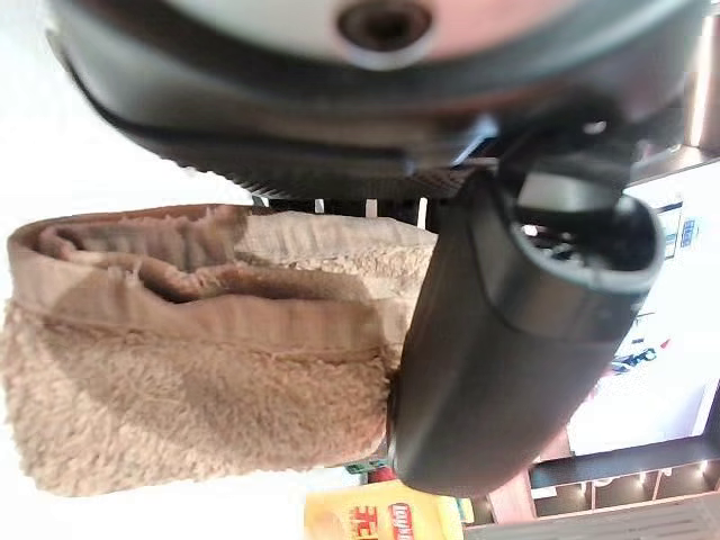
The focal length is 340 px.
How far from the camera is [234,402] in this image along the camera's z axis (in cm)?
8.7

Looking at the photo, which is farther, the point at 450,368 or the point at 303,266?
the point at 303,266

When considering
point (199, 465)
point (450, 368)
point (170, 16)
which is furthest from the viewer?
point (199, 465)

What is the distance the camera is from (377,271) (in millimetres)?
103

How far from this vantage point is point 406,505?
14.36 inches

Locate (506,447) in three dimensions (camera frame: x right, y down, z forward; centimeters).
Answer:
(2.7, 3.4, 7.3)

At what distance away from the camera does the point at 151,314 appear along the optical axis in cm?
8.3

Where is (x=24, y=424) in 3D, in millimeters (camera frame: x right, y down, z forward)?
(-77, 30, 73)

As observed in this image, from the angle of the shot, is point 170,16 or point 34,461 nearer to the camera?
point 170,16

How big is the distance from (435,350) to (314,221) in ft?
0.174

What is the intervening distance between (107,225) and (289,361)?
0.199ft

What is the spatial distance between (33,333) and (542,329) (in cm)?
10.7

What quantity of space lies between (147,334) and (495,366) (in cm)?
8.1

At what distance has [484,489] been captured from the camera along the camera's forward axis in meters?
0.085

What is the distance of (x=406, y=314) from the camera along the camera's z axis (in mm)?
93

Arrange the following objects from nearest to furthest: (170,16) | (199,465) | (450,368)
(170,16) < (450,368) < (199,465)

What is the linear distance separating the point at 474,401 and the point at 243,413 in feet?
0.193

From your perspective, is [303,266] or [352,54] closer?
[352,54]

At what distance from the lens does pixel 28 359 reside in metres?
0.076

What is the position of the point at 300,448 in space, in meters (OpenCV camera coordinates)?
(-0.019, 0.040, 0.085)

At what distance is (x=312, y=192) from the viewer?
7.8 cm

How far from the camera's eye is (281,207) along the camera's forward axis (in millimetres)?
107

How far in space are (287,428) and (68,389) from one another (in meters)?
0.053
